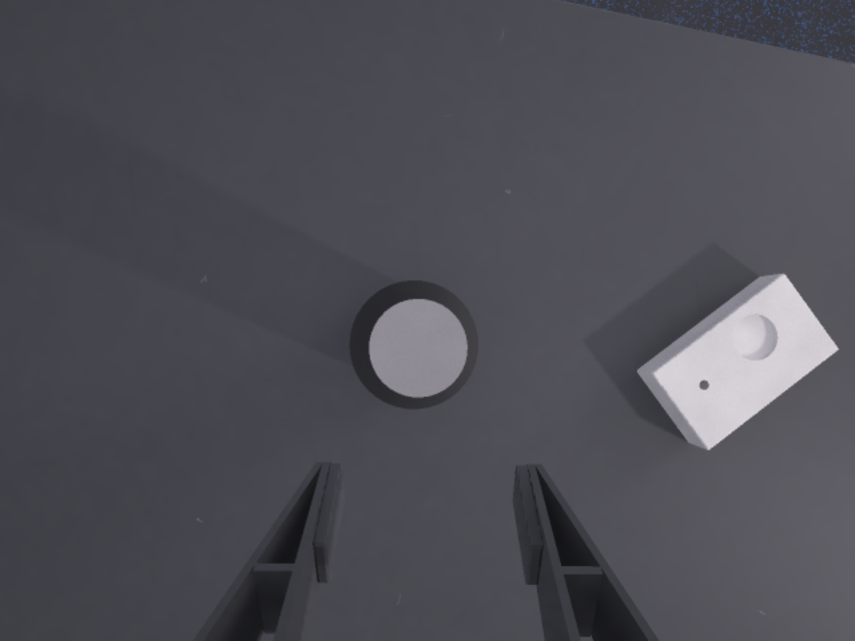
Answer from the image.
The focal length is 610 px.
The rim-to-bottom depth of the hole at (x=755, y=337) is 0.003 m.
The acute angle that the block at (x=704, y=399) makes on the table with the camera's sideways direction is 36°.
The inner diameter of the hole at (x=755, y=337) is 0.023 m.
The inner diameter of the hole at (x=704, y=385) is 0.005 m.
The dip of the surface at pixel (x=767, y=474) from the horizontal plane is 0°.
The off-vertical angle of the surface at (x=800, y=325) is 90°.
